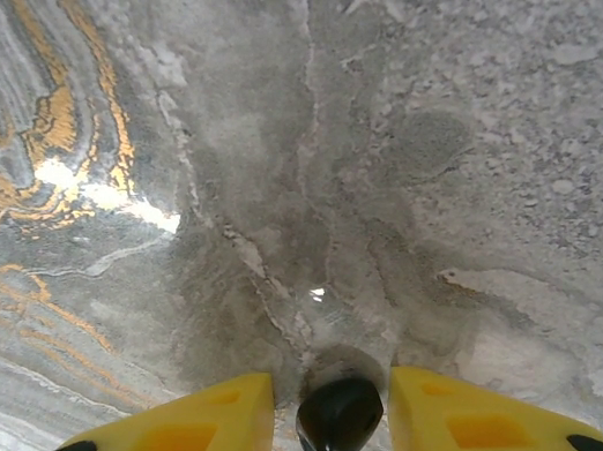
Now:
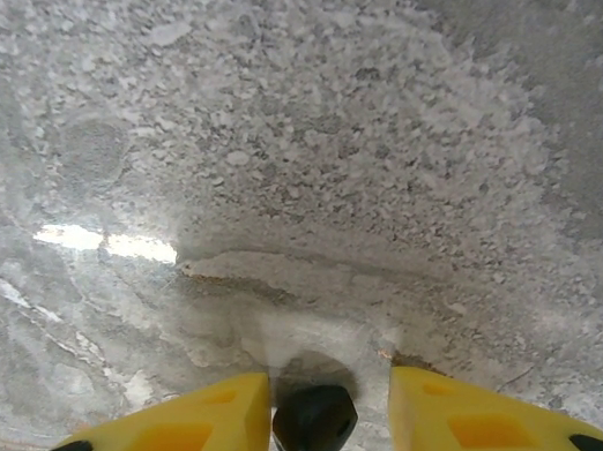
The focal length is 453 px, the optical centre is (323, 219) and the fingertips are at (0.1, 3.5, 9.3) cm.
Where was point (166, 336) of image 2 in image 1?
[388, 334]
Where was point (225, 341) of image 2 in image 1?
[442, 351]
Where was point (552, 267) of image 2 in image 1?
out of view
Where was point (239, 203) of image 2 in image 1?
[538, 228]
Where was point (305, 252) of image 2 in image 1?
[569, 285]
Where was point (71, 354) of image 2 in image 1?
[278, 332]
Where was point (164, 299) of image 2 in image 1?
[408, 299]
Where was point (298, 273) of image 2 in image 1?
[550, 303]
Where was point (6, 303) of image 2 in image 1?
[240, 268]
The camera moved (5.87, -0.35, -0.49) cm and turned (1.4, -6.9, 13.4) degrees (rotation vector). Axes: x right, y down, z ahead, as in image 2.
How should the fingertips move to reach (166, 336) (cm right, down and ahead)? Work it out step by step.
In image 1: (388, 334)
Lens distortion: small
Corrected for the turn = (388, 334) rotated by (-1.4, 6.9, -13.4) degrees = (472, 324)
Parallax in x = 472 - 166 = 306 px
Pixels from centre = 472 - 323 = 149 px
Depth = (focal length × move right - pixels from centre × move ahead) / parallax = (453 × 5.87 - 149 × (-0.49)) / 306 = (2659.11 - (-73.01)) / 306 = 2732.12 / 306 = 8.9 cm
Right of the camera = (x - centre x) × depth / focal length = (166 - 323) × 8.9 / 453 = -3.1 cm
Down from the camera = (y - centre y) × depth / focal length = (336 - 219) × 8.9 / 453 = 2.3 cm
Offset = (right, down, depth) - fingertips = (-3.1, 2.3, 8.9) - (0.1, 3.5, 9.3) = (-3.2, -1.2, -0.4) cm
Between the fingers? maybe
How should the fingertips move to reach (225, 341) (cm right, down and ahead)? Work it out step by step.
In image 1: (442, 351)
Lens distortion: small
Corrected for the turn = (442, 351) rotated by (-1.4, 6.9, -13.4) degrees = (534, 330)
Parallax in x = 534 - 225 = 309 px
Pixels from centre = 534 - 323 = 211 px
Depth = (focal length × move right - pixels from centre × move ahead) / parallax = (453 × 5.87 - 211 × (-0.49)) / 309 = (2659.11 - (-103.39)) / 309 = 2762.5 / 309 = 8.9 cm
Right of the camera = (x - centre x) × depth / focal length = (225 - 323) × 8.9 / 453 = -1.9 cm
Down from the camera = (y - centre y) × depth / focal length = (341 - 219) × 8.9 / 453 = 2.4 cm
Offset = (right, down, depth) - fingertips = (-1.9, 2.4, 8.9) - (0.1, 3.5, 9.3) = (-2.0, -1.1, -0.4) cm
Between the fingers? maybe
